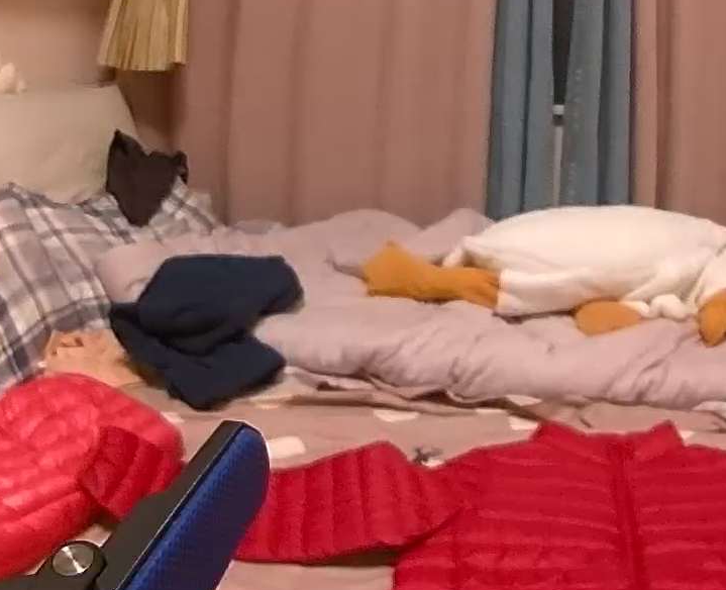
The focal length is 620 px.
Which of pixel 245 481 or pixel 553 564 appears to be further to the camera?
pixel 553 564

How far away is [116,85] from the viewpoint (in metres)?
1.82

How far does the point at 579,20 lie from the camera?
1360 mm

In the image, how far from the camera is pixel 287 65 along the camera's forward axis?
1.66 meters

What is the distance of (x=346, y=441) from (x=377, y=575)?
244 millimetres

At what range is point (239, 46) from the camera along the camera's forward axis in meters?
1.67

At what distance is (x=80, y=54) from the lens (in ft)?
5.44

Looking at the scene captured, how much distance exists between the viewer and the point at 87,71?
1.71m

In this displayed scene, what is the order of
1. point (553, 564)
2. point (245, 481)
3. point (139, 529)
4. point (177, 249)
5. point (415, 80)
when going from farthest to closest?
1. point (415, 80)
2. point (177, 249)
3. point (553, 564)
4. point (245, 481)
5. point (139, 529)

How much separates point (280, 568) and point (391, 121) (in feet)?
4.17

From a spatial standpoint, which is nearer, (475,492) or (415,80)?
(475,492)

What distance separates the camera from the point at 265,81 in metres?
1.68

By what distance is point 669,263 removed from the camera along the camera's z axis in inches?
36.54

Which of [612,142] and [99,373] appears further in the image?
[612,142]

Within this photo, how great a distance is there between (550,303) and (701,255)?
0.944 feet

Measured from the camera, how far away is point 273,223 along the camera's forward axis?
1706 mm

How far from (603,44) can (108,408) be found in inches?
51.82

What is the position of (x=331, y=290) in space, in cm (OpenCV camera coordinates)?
(-6.1, -0.8, 119.4)

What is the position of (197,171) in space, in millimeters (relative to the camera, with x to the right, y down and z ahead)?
(-510, -353, 1803)

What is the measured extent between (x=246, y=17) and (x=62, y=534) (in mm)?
1487

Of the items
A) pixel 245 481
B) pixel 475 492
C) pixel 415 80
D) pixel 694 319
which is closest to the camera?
pixel 245 481

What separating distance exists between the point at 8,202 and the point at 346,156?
3.018ft

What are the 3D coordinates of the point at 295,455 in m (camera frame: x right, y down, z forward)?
(-0.088, 0.192, 0.738)
